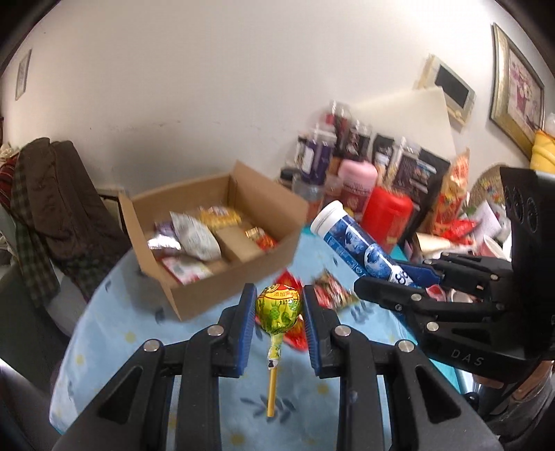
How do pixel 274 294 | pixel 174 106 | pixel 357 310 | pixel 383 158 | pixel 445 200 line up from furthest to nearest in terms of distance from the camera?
pixel 174 106, pixel 383 158, pixel 445 200, pixel 357 310, pixel 274 294

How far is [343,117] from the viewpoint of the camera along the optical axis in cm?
49.5

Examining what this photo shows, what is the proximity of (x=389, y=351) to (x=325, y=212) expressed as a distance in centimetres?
10.9

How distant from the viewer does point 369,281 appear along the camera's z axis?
133mm

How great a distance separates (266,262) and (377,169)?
0.407 m

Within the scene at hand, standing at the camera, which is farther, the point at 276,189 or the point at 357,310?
the point at 276,189

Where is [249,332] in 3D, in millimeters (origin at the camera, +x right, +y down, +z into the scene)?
(-12, 44, 88)

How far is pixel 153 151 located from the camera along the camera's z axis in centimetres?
63.7

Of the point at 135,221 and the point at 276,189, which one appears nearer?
the point at 135,221

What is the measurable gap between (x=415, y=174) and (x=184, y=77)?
2.351 feet

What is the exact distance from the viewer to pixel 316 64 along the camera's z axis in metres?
0.446

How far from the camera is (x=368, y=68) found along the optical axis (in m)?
0.426

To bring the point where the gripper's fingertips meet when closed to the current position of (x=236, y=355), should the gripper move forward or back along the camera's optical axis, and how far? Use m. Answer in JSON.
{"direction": "back", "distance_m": 0.062}

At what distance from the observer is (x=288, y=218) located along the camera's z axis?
37.4 centimetres

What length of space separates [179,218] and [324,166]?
30.6 cm

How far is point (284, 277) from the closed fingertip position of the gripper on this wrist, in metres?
0.159

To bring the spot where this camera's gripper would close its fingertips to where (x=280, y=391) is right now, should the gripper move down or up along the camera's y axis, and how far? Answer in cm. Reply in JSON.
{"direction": "down", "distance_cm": 15.8}

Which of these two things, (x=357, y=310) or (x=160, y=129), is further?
(x=160, y=129)

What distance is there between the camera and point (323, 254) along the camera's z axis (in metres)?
0.436

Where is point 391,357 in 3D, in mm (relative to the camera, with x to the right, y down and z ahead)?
(43, 47, 62)

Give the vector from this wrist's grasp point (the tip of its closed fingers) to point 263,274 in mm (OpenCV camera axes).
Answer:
(-21, 30, 210)

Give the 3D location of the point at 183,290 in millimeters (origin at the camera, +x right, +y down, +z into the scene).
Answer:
(-110, 66, 229)

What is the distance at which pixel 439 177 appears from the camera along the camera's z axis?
37.4 cm

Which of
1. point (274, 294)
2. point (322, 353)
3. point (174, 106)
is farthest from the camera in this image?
point (174, 106)

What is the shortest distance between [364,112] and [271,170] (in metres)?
0.339

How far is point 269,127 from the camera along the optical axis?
1.882 ft

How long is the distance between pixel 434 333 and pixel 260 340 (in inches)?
9.37
